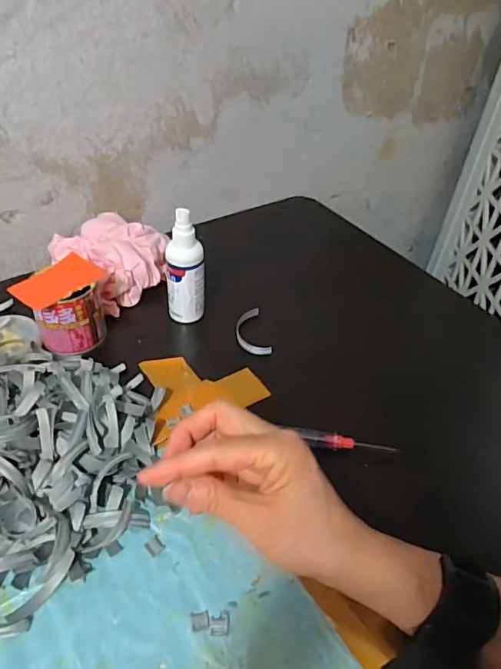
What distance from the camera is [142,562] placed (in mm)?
357

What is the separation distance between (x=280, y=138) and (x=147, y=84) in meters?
0.229

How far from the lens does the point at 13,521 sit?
363mm

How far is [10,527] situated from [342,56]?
705 millimetres

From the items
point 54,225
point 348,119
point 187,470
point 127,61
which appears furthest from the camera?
point 348,119

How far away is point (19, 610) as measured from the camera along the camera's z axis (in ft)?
1.075

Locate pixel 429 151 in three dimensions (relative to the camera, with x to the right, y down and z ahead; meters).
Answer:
(0.344, -0.351, 0.946)

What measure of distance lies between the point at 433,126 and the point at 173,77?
548 mm

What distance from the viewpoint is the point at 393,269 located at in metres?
0.669

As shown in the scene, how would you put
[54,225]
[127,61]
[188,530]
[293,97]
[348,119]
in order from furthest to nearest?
[348,119]
[293,97]
[54,225]
[127,61]
[188,530]

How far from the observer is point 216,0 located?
0.547m

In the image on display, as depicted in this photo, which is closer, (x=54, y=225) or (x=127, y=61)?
(x=127, y=61)

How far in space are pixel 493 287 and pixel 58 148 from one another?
68.4cm

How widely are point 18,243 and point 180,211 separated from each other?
23.2cm

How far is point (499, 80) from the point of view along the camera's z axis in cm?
79.7

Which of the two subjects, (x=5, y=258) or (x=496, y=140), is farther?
(x=496, y=140)

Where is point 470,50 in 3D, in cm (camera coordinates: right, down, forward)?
(38.3, -49.3, 85.5)

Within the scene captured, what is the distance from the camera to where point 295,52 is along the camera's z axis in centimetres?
65.1

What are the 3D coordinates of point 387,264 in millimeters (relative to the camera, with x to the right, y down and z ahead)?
(189, -96, 678)

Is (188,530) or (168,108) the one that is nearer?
(188,530)

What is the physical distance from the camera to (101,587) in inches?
13.49

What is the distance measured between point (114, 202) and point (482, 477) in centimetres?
52.5

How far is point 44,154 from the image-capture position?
1.767 ft
